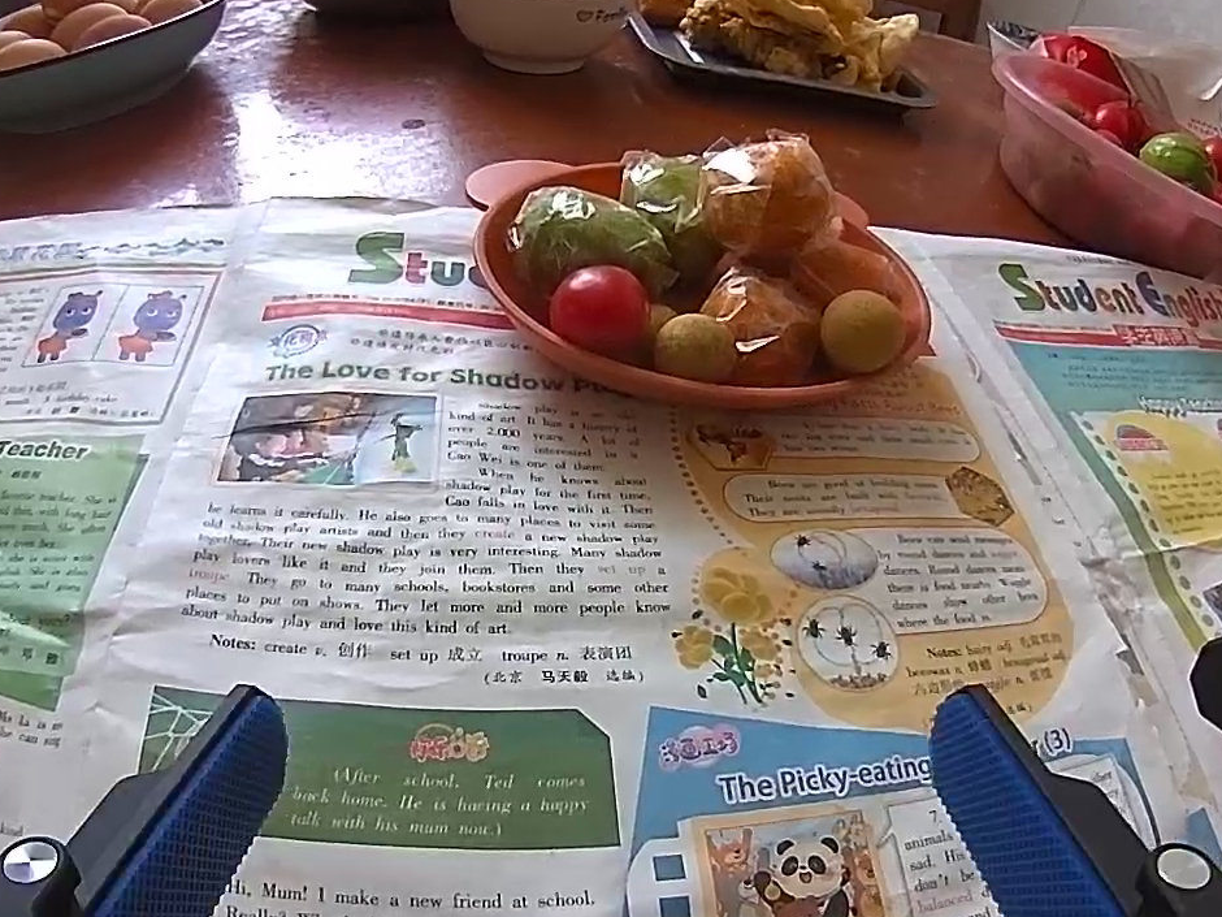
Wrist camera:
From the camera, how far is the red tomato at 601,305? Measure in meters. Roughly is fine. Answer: About 0.21 m
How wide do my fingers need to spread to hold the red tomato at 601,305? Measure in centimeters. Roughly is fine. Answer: About 3 cm
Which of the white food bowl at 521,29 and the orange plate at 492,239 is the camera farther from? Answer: The white food bowl
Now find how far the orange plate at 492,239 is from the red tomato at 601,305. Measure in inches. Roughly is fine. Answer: About 2 in
